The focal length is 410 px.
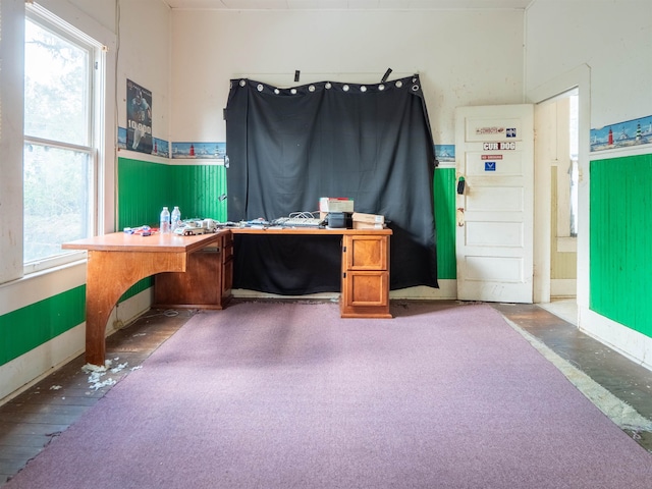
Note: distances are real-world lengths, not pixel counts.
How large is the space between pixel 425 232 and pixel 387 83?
1676 millimetres

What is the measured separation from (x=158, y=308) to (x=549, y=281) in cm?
420

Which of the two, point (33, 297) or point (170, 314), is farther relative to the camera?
point (170, 314)

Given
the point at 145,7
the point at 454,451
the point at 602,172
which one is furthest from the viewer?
the point at 145,7

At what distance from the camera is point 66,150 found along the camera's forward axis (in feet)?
9.73

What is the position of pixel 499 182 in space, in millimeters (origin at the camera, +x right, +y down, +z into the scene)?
(1880, -667, 4438)

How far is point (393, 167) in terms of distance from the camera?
4488mm

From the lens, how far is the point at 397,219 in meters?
4.51

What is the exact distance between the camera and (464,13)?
14.7 feet

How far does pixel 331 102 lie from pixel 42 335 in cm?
339

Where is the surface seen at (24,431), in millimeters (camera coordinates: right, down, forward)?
(-1445, 897, 1967)

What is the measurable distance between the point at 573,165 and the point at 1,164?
5.31m

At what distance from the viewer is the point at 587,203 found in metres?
3.50

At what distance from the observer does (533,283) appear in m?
4.51

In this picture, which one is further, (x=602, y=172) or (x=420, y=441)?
(x=602, y=172)

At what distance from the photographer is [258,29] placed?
14.8 feet

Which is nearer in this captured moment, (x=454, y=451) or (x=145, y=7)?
(x=454, y=451)

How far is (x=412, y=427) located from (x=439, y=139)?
3.37 meters

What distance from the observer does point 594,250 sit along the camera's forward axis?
11.3 ft

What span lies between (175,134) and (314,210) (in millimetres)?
1781

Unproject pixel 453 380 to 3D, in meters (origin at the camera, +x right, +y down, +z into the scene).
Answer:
(0.79, 0.84, 2.54)

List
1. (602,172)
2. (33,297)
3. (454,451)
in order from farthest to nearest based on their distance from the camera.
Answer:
(602,172)
(33,297)
(454,451)

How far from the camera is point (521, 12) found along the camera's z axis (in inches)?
175
